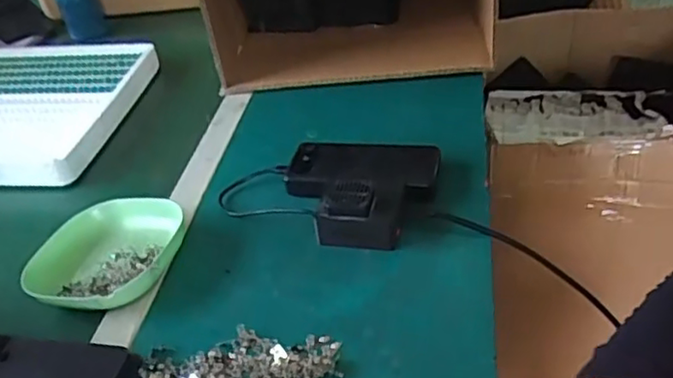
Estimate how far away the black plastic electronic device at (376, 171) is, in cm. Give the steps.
Opposite edges: (285, 172), (438, 177)
Actual span ≈ 16.3 cm
Apparent span = √((438 - 285)² + (177 - 172)²) = 153 px
Focal length ≈ 640 px
Distance from the camera = focal length × actual span / apparent span = 640 × 16.3 / 153 = 68.2 cm
